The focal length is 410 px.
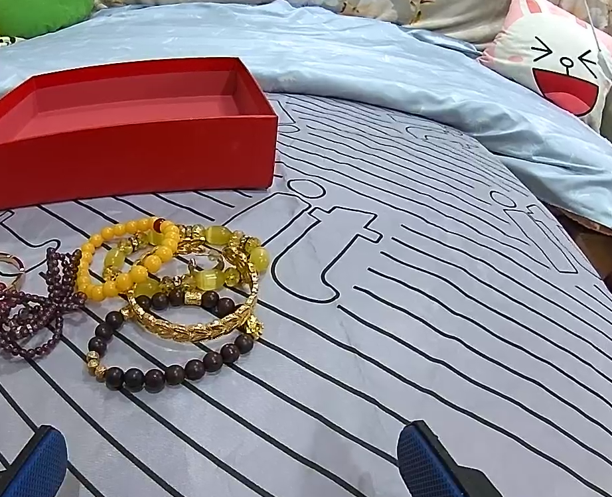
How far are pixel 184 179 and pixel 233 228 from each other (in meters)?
0.05

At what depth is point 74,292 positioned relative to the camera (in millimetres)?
171

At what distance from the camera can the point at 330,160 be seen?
0.33 metres

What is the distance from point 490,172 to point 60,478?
41.4cm

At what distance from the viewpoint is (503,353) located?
0.605 ft

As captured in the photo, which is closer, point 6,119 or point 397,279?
point 397,279

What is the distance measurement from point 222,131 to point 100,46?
0.49 metres

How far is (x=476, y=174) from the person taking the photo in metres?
0.36

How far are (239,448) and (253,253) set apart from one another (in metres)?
0.10

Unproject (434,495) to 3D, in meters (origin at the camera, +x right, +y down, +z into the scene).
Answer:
(0.035, 0.059, 0.087)

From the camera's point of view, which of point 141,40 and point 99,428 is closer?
point 99,428

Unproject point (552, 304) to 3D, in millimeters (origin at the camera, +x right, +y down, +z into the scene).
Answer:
(155, 27, 222)

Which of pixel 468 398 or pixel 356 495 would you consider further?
pixel 468 398

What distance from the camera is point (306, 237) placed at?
234mm

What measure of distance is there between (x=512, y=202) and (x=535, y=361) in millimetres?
184

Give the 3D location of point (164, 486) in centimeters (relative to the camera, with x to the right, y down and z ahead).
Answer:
(-4.4, 7.7, 11.3)

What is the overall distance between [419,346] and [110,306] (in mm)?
145

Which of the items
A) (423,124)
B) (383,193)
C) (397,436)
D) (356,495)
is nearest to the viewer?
(356,495)

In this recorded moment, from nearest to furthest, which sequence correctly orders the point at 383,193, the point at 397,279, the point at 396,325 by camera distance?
the point at 396,325, the point at 397,279, the point at 383,193

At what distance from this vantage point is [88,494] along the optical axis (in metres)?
0.10

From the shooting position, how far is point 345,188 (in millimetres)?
291

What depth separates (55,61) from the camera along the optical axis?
18.46 inches

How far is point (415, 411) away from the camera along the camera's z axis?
153 mm
